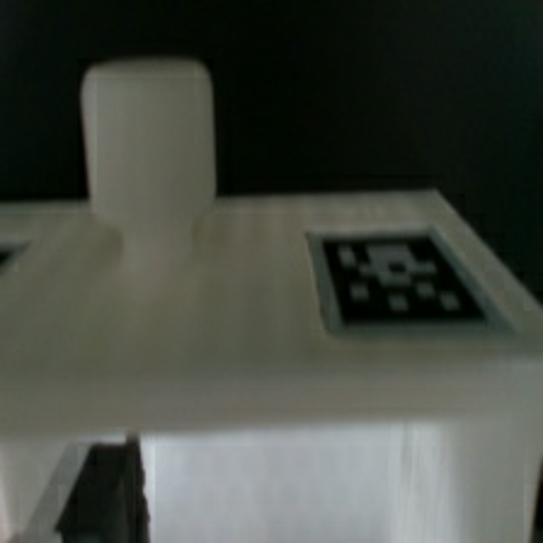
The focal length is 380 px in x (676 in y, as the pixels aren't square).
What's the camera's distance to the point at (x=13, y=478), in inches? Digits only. 3.7
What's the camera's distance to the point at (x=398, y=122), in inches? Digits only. 3.3
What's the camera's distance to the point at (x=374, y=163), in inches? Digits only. 3.3
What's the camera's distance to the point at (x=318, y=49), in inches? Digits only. 3.1
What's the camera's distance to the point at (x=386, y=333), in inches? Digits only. 2.0
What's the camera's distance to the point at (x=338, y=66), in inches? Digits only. 3.2
